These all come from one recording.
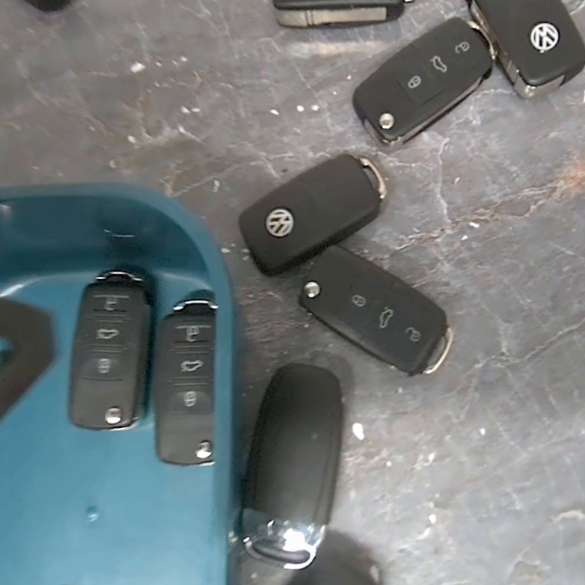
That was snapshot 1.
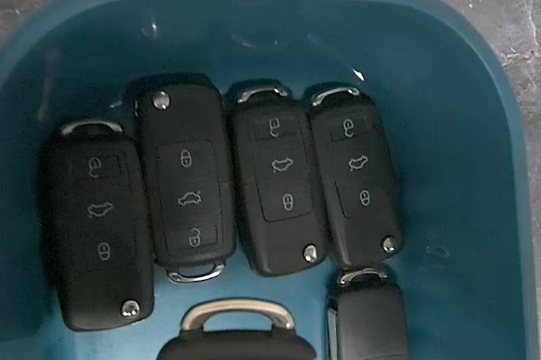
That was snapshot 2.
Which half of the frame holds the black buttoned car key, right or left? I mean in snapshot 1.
right
